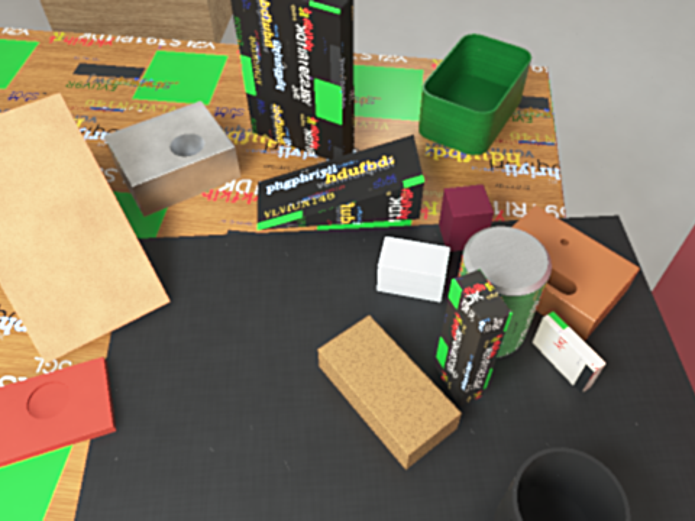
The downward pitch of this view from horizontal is 52°.
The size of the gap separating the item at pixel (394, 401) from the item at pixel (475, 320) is 1.6 cm.
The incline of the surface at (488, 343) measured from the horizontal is 90°.
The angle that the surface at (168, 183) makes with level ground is 90°.
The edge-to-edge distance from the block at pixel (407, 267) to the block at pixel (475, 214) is 2.8 cm.
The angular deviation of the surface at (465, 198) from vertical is 90°.
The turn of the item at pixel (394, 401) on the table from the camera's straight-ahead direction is 37°.
